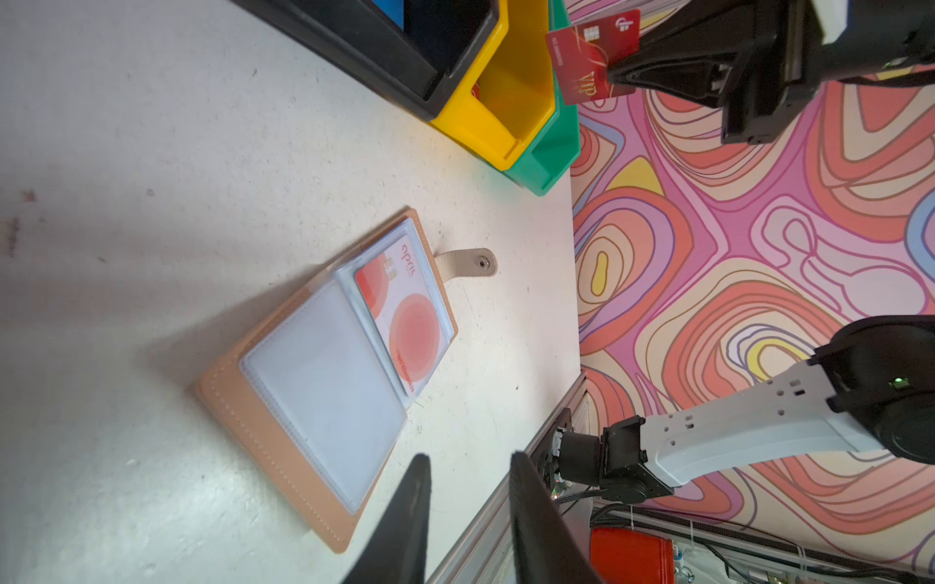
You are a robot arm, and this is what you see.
The arm's lateral step to align the jaws with the red circle at pixel (410,312) is 3.7 cm left.
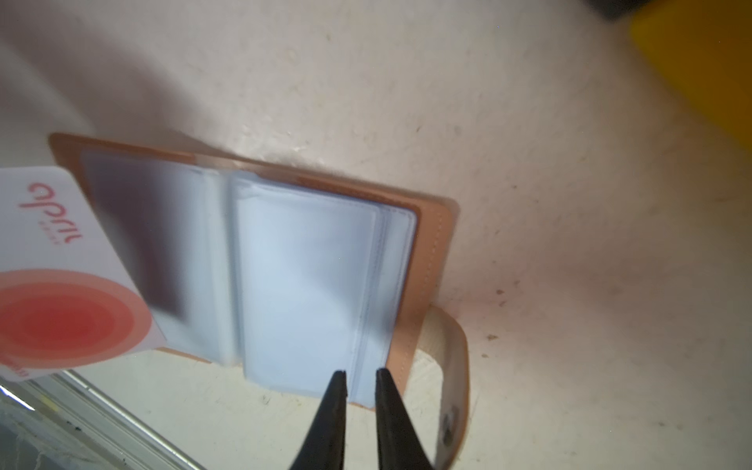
The arm's lateral step to align the jaws with the red circle at pixel (61,285) is 10.3 cm left.
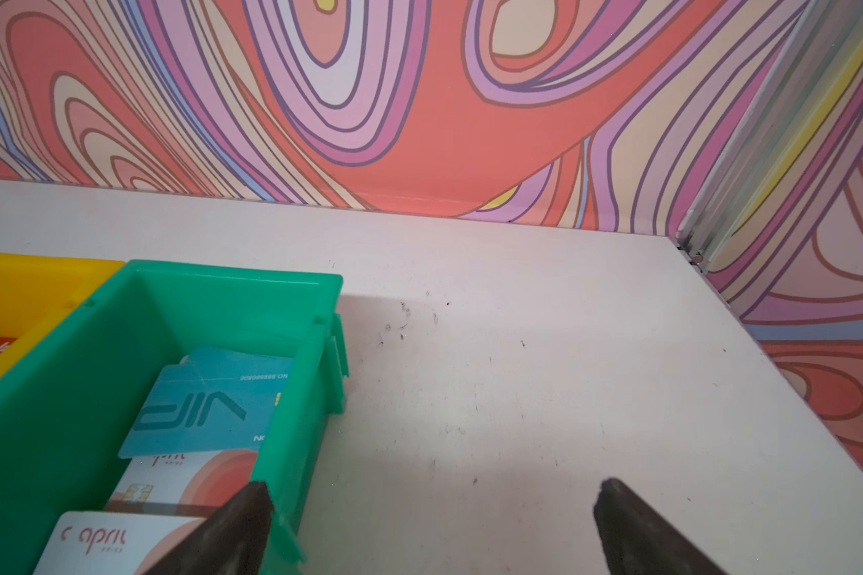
The arm's lateral step to align the jaws with the credit cards at pixel (198,412) is 12.8 cm left.
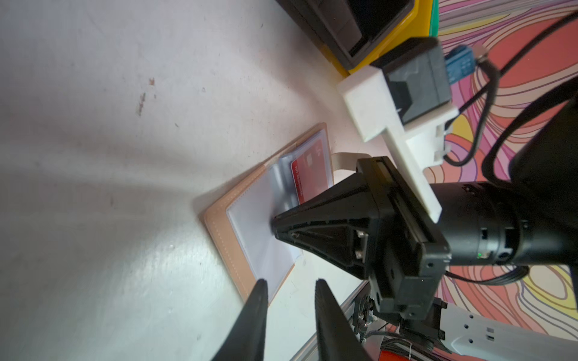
The arm's lateral step to align the jaws with the holder at pixel (225,238) is 4.1 cm left.
